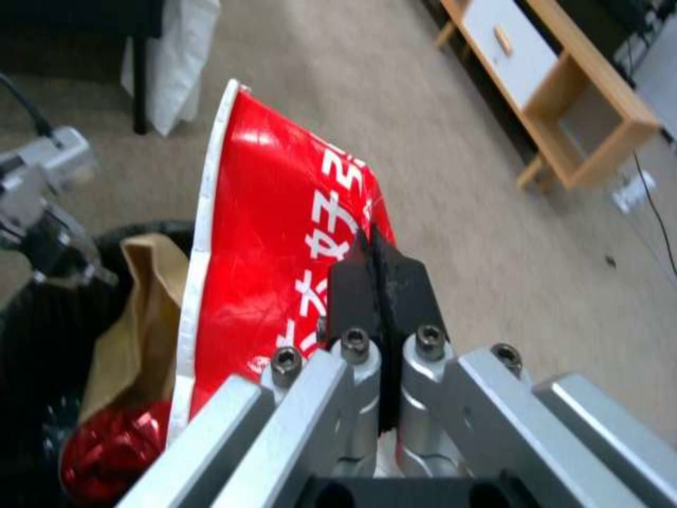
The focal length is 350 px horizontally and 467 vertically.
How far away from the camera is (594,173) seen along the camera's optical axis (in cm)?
128.3

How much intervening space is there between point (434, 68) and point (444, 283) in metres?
0.992

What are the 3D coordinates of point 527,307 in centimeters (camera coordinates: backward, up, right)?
(-109.7, -12.6, 60.5)

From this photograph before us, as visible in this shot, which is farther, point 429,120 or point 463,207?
point 429,120

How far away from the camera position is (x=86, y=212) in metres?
0.636

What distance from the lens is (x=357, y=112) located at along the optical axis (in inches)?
46.75

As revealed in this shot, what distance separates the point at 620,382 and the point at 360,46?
130.7 cm

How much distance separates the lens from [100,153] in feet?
2.313

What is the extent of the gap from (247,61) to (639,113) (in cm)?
136.6

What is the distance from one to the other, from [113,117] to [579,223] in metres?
1.773

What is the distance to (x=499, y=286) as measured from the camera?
1082 millimetres

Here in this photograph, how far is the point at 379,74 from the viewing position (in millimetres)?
1381

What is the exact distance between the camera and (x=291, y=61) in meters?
1.163

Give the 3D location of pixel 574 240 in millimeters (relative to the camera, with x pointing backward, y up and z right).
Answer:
(-1452, 47, 1000)

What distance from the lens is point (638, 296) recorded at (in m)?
1.456

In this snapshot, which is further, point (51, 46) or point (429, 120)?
point (429, 120)

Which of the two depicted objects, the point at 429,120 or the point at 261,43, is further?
the point at 429,120
